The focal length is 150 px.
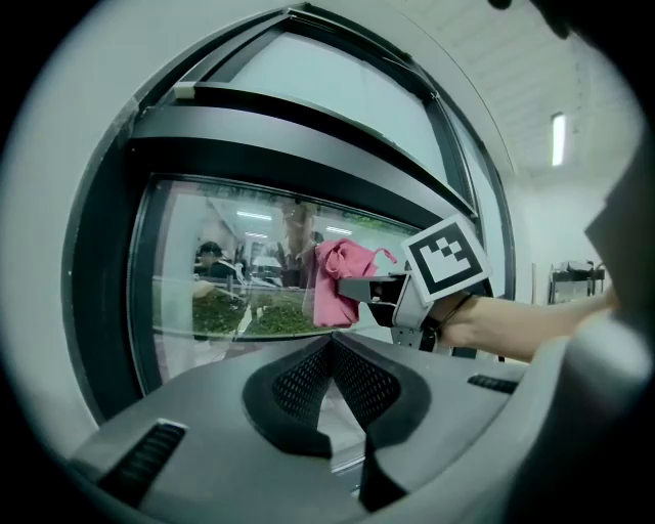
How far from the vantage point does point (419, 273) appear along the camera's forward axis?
0.130m

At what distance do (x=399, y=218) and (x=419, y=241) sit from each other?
22.8 centimetres

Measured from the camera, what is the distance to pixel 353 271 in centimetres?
23.3

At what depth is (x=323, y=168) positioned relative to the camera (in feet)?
0.629

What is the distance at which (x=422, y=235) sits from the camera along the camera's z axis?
0.443ft

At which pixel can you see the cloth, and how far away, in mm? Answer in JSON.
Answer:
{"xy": [332, 278], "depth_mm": 228}

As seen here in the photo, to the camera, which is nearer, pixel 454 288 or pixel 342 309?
pixel 454 288

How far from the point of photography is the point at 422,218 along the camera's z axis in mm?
321

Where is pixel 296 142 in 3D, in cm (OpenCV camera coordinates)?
(-4.4, -15.1, 16.8)

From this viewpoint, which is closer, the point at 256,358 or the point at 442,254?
the point at 256,358

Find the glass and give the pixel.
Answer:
(226, 267)

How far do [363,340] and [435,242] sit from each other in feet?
0.352

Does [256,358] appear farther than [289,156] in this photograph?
No

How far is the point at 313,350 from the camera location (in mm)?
82

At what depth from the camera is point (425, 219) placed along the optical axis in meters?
0.323

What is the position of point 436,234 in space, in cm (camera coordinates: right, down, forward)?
(9.9, -2.3, 12.6)

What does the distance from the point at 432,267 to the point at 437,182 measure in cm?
31.5

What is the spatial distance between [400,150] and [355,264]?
234mm

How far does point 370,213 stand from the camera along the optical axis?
32.2cm
